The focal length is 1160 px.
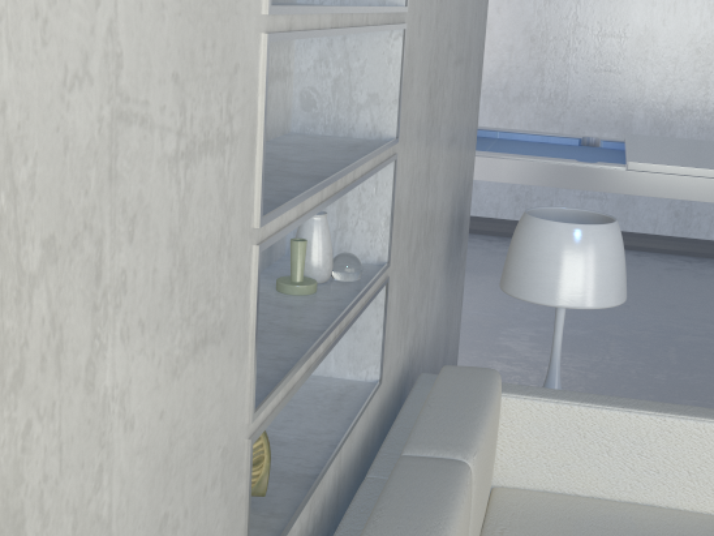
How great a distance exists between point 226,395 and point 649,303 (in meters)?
4.93

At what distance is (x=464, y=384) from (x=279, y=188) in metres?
0.99

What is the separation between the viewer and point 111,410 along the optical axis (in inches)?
40.3

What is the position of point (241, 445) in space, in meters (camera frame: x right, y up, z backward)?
(-0.14, -0.22, -1.44)

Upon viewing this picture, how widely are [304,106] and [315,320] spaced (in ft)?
1.84

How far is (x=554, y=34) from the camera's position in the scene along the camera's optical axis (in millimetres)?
7103

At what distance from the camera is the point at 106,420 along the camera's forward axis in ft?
3.32

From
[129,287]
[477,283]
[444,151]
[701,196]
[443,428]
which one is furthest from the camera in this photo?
[477,283]

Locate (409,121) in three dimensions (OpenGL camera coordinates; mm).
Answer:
(111, 305, -2417)

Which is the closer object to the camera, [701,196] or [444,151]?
[444,151]

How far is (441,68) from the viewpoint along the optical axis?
2782 millimetres

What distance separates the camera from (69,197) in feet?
2.95

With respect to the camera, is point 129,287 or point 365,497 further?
point 365,497

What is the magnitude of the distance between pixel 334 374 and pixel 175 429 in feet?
4.04

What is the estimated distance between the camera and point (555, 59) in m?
7.13

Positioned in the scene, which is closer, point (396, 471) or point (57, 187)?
point (57, 187)

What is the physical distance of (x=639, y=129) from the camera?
7.11 metres

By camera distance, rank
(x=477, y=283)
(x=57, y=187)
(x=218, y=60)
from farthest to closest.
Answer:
(x=477, y=283) → (x=218, y=60) → (x=57, y=187)

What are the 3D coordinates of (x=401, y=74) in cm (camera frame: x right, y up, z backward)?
(9, 37, -225)

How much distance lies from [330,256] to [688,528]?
104 centimetres

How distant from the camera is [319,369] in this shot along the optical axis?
2419 millimetres

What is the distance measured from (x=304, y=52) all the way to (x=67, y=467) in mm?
1466

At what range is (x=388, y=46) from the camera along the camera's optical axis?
2.24 metres
